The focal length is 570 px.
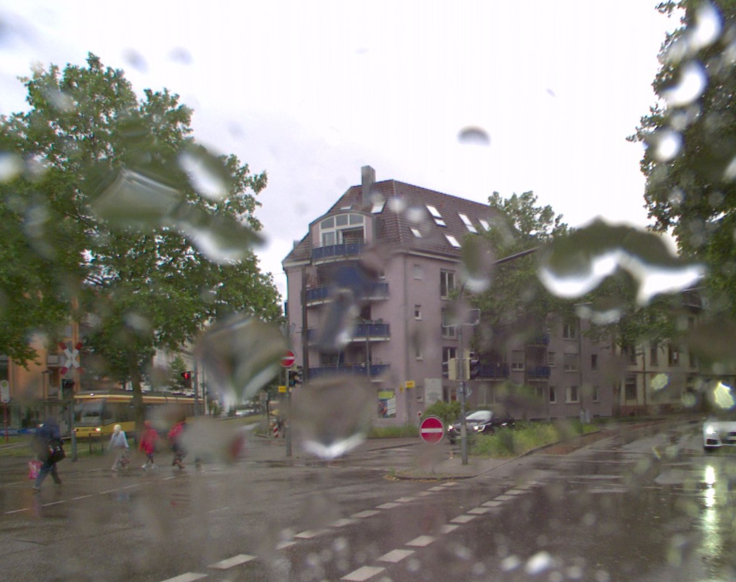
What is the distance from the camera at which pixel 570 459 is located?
48.8ft

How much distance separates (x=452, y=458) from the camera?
40.7 ft

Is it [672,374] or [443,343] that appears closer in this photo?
[443,343]

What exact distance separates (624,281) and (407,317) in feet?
57.4

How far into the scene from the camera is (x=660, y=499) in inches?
323

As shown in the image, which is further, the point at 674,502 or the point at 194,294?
the point at 194,294

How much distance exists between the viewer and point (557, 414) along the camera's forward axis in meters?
45.3

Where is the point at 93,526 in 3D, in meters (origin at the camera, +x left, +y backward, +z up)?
(3.81, -8.24, -3.28)

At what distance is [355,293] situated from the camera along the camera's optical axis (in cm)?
3985

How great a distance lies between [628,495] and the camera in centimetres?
877

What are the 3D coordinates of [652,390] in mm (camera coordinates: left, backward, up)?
(-28616, -53023, -9445)

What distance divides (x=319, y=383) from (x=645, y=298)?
24.9 metres

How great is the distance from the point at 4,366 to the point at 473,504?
4703cm

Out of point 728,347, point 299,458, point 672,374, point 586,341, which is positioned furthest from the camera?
point 728,347

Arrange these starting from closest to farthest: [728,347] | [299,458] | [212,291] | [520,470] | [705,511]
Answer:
[705,511]
[520,470]
[299,458]
[212,291]
[728,347]

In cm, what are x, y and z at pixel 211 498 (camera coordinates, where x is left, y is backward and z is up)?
(282, -1047, -374)

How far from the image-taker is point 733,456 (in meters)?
14.1

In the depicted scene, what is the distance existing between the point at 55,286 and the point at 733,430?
2632 cm

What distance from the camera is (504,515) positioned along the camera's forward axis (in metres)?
11.9

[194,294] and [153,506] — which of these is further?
[194,294]

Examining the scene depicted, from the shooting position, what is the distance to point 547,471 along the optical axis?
41.5 feet

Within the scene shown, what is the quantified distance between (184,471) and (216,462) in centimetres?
192

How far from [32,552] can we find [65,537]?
876 mm
